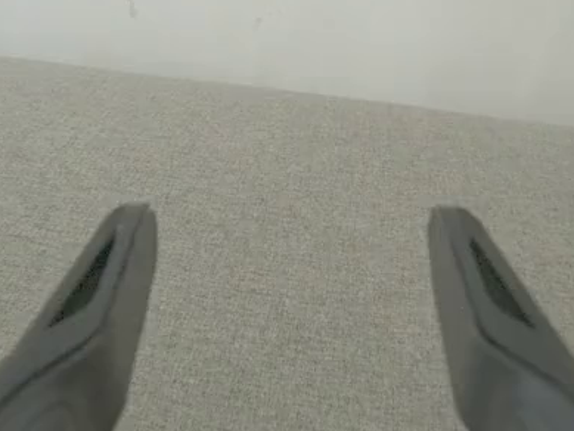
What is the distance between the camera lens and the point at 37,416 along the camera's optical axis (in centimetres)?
7.8

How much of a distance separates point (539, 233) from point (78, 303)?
0.31 metres

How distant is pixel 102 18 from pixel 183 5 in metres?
0.07

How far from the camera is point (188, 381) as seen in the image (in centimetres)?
27.4

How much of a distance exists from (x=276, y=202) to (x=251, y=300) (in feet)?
0.23

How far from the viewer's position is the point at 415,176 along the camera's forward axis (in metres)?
0.39

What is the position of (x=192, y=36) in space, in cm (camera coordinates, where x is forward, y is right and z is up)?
(59.5, -8.0, 14.8)

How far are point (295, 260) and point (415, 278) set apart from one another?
0.174 ft

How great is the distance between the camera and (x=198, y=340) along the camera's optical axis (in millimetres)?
289

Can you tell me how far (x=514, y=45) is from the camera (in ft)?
1.82

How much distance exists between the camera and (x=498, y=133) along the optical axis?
446 mm

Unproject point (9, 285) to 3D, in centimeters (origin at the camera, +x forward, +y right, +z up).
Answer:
(30.3, -11.3, -2.8)

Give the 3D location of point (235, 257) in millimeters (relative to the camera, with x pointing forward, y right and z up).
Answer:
(326, -23, -18)

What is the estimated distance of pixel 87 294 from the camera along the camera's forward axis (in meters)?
0.09

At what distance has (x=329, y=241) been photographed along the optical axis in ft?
1.12

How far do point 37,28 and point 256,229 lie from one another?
376mm

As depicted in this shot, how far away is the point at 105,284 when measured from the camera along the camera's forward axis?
0.310ft
